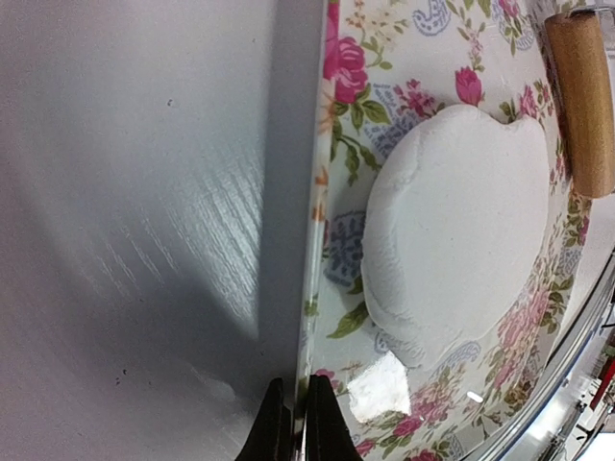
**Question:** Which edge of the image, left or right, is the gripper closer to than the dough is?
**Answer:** left

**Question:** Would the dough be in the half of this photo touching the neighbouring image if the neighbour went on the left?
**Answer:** no

